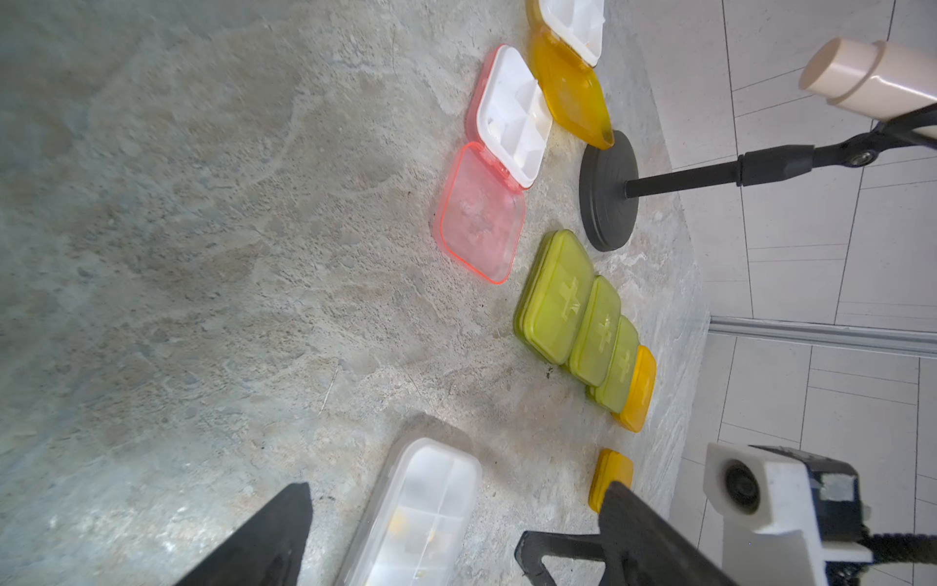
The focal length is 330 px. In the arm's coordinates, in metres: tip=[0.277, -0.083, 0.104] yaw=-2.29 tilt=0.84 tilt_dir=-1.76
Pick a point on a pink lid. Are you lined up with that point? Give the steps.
Pink lid: at (479, 214)
Going straight down, the gripper lands at: (327, 407)
Error right in the image ≈ 0.106 m
Error up in the image ≈ 0.099 m
Image right, in the arm's axes = (cos(yaw), sin(yaw)) = (cos(-2.29), sin(-2.29)) = (-0.659, -0.752)
Image up, in the arm's axes = (-sin(yaw), cos(yaw)) = (0.752, -0.659)
Move = error right × image right + error up × image up = 0.106 × (-0.659, -0.752) + 0.099 × (0.752, -0.659) = (0.005, -0.145) m
Goal = tip + move = (0.277, -0.083) + (0.005, -0.145) = (0.282, -0.228) m
Length of the move = √(0.005² + (-0.145)²) = 0.145 m
Lined up (within 0.02 m)? 0.145 ≥ 0.02, so no
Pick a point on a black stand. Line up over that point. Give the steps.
Black stand: at (613, 188)
Going straight down, the gripper lands at: (327, 407)
Error right in the image ≈ 0.278 m
Error up in the image ≈ 0.141 m
Image right, in the arm's axes = (cos(yaw), sin(yaw)) = (cos(-2.29), sin(-2.29)) = (-0.659, -0.752)
Image up, in the arm's axes = (-sin(yaw), cos(yaw)) = (0.752, -0.659)
Move = error right × image right + error up × image up = 0.278 × (-0.659, -0.752) + 0.141 × (0.752, -0.659) = (-0.077, -0.302) m
Goal = tip + move = (0.277, -0.083) + (-0.077, -0.302) = (0.200, -0.385) m
Length of the move = √((-0.077)² + (-0.302)²) = 0.312 m
Lined up to begin with (within 0.02 m)? 0.312 ≥ 0.02, so no
